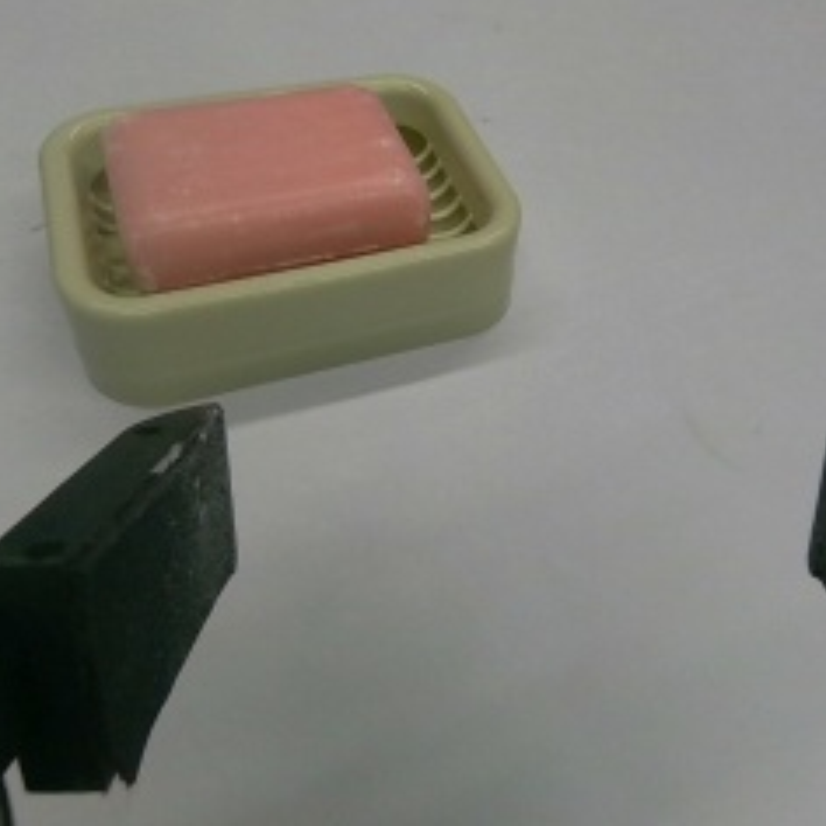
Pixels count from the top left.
Q: The soap dish at pixel column 176, row 344 from the pink soap bar at pixel column 264, row 183, distance? Report lengths in cm. Reply in plain English.
A: It comes to 5 centimeters.
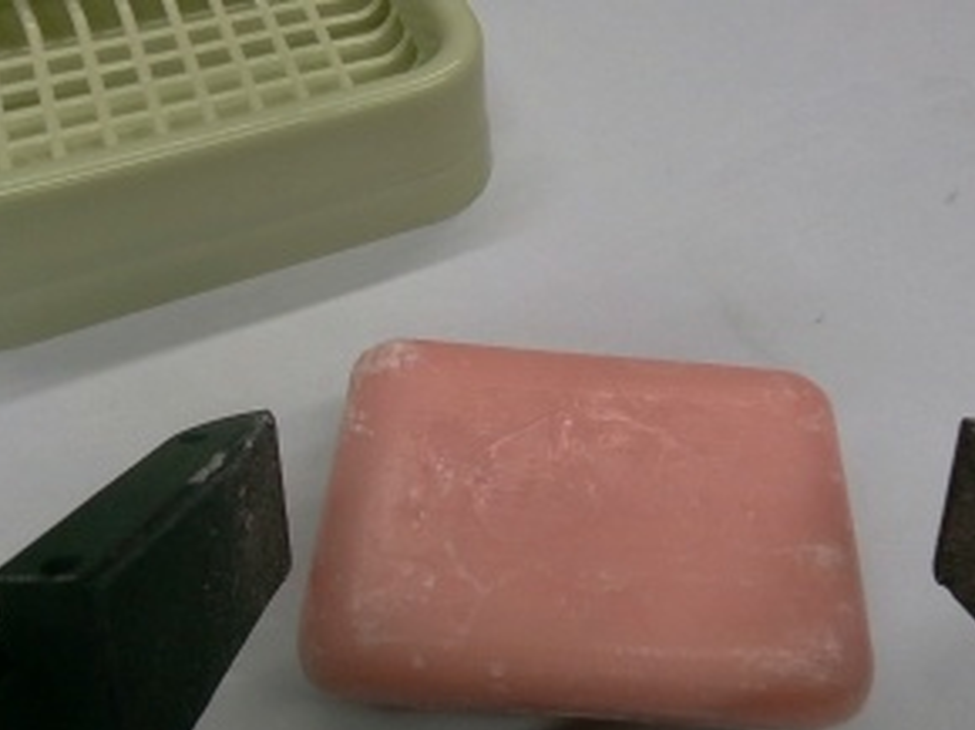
Q: The pink soap bar at pixel column 583, row 546 from the soap dish at pixel column 99, row 156, distance? Report lengths in cm. Reply in plain English.
A: It comes to 10 centimeters.
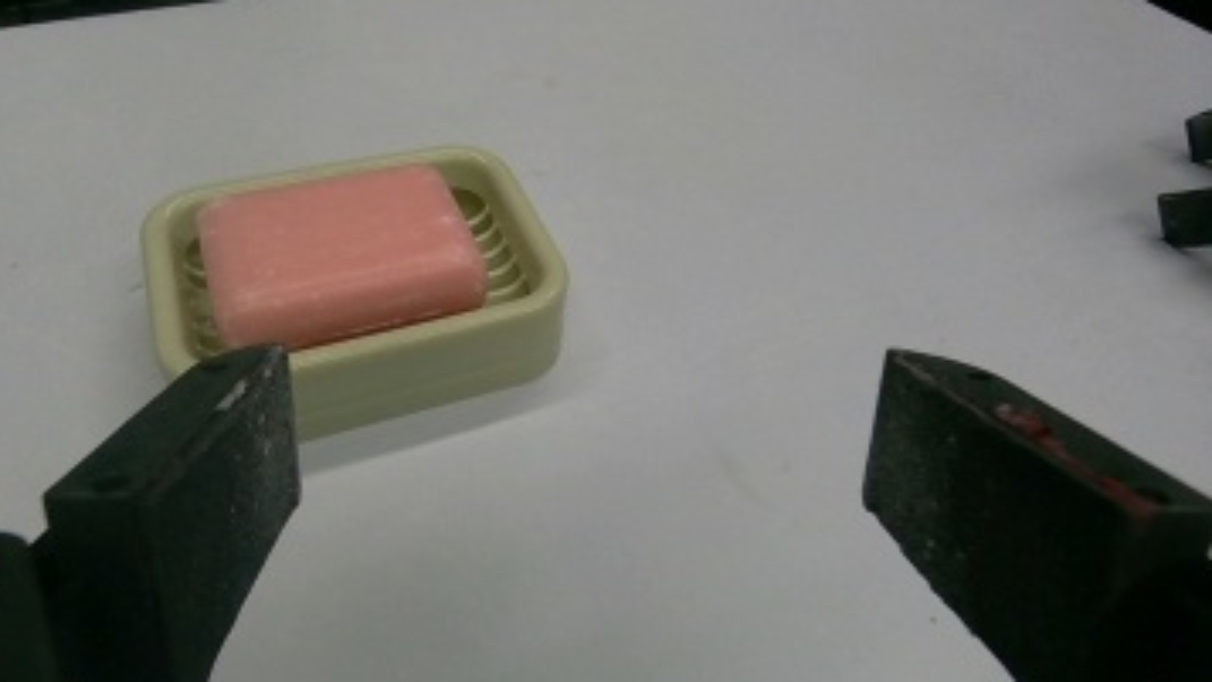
Q: The soap dish at pixel column 405, row 368 from the pink soap bar at pixel column 341, row 256, distance? Report lengths in cm. Reply in plain English.
A: It comes to 4 centimeters.
